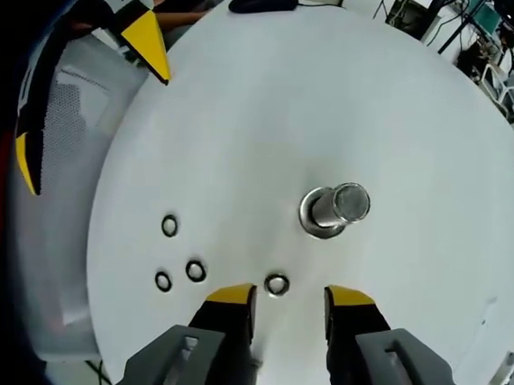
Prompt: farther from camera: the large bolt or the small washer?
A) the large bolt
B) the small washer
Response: B) the small washer

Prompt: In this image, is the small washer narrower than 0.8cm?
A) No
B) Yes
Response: A) No

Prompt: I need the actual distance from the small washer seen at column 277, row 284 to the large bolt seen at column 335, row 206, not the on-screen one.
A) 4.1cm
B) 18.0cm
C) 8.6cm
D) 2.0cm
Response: C) 8.6cm

